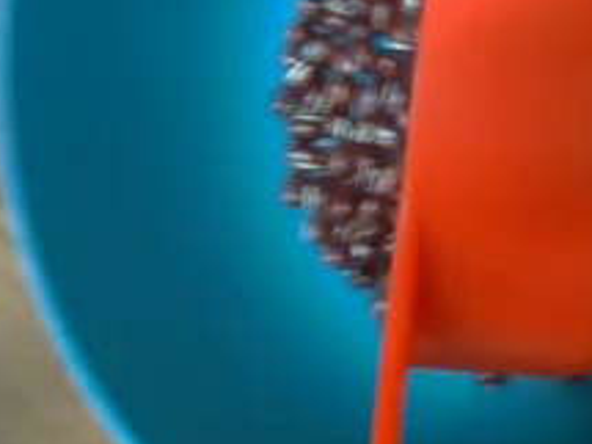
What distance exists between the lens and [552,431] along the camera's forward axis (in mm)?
162

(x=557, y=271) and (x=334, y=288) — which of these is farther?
(x=334, y=288)

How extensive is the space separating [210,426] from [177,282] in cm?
3.0

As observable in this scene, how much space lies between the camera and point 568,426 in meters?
0.16

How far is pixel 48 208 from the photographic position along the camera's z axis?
0.16 metres

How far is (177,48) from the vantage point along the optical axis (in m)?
0.18

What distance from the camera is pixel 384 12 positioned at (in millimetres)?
182

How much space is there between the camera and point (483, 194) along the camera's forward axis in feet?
0.30

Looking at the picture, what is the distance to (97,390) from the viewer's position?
0.495ft

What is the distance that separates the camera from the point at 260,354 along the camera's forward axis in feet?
0.56

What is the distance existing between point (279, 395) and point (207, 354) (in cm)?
1.5

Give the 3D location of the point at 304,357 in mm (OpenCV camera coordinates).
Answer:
(2, 27, 175)

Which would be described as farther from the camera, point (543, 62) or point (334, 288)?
point (334, 288)

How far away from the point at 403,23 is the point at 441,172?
3.72 inches

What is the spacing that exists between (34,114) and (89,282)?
30mm

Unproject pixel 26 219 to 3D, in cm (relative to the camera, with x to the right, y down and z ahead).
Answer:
(-4.5, 0.0, 15.7)

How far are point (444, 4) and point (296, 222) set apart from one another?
3.89 inches

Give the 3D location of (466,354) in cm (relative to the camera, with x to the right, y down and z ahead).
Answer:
(2.0, 1.5, 10.0)

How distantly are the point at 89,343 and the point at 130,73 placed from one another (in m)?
0.05

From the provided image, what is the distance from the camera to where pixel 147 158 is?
178mm
